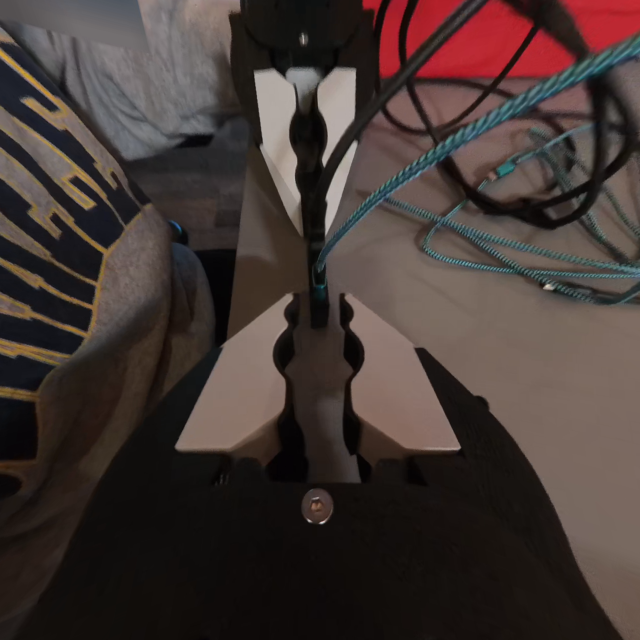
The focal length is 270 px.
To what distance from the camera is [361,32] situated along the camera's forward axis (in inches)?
6.48

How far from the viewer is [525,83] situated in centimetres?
29.6

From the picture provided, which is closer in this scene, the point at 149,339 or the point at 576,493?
the point at 576,493

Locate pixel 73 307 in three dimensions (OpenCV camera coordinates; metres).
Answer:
(-0.172, -0.008, 0.187)

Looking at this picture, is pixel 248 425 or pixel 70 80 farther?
pixel 70 80

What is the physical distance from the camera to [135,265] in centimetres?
24.7

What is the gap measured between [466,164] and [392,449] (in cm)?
27.0

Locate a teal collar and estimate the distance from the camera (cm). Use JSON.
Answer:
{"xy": [320, 291], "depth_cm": 15.5}

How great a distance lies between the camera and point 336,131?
0.18 metres

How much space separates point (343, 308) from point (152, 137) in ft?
1.09

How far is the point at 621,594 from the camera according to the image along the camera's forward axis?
11.8 centimetres

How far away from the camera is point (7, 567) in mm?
176

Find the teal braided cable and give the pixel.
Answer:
(450, 138)

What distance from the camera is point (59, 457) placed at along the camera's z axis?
19.0cm

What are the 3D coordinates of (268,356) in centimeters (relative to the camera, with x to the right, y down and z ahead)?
(-1.7, 1.2, 9.1)

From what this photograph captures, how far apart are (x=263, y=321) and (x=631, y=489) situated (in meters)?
0.20

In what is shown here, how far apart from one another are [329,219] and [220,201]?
47.34 inches

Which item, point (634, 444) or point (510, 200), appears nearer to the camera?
point (634, 444)

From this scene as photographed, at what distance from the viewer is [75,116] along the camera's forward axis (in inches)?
8.70
